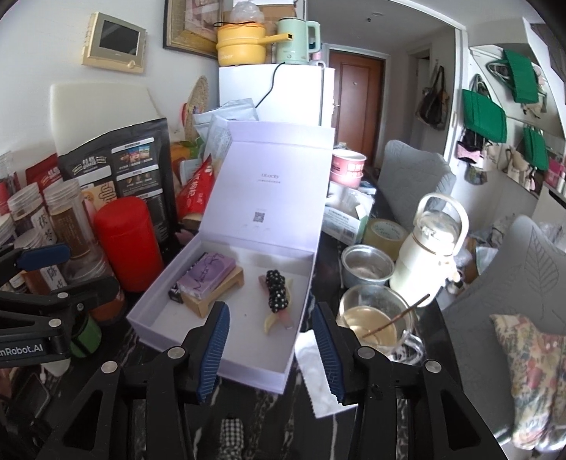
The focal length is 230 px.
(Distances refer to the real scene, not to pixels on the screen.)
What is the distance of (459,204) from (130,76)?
0.81m

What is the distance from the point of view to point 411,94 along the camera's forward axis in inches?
90.42

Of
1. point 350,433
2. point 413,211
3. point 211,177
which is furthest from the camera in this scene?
point 413,211

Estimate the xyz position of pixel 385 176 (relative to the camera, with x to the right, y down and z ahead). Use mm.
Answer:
(399, -213, 833)

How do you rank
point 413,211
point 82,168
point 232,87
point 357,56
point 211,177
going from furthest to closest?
1. point 357,56
2. point 232,87
3. point 413,211
4. point 211,177
5. point 82,168

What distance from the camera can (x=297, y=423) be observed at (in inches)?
8.01

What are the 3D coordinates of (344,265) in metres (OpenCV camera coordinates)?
(0.102, 0.057, 0.373)

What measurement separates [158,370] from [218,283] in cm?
28.7

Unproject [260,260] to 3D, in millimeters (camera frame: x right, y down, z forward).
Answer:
(-40, 55, 425)

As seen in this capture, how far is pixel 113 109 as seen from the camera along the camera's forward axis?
418mm

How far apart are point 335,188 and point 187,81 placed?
0.76 m

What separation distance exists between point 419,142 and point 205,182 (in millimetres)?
2588

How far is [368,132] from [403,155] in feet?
10.62

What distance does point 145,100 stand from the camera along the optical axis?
0.53m

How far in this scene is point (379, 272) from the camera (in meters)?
0.41

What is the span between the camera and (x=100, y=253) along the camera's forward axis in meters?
0.27

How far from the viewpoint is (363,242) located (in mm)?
512

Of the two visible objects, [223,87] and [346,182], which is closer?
[346,182]

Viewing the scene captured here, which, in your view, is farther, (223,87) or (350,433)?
(223,87)

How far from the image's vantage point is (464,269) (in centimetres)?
141.7

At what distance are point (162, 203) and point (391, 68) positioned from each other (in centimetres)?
379.5

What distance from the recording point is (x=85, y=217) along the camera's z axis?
242mm

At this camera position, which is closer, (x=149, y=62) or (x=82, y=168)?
(x=82, y=168)
